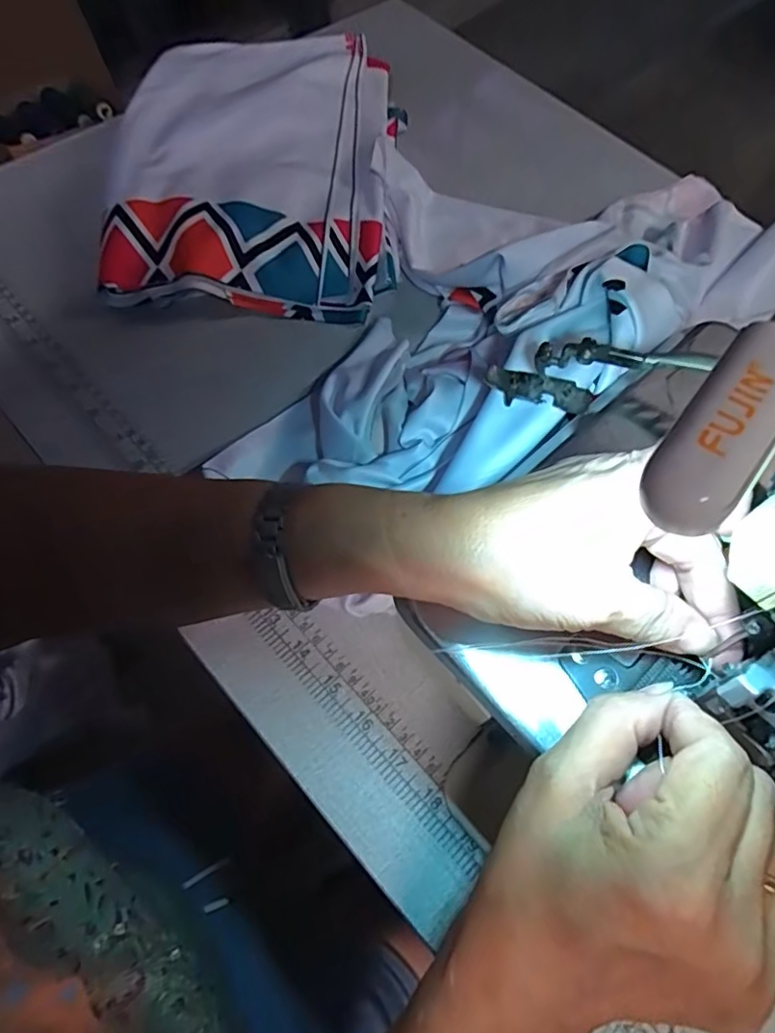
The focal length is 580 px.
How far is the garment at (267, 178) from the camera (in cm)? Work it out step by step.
Opposite edges: (99, 254), (397, 256)
Actual size ≈ 22.8 cm
Size in the image = √((397 - 99)² + (256 - 254)²) = 298 px
Depth = focal length · actual size / size in the image = 580 · 22.8 / 298 = 44.4 cm
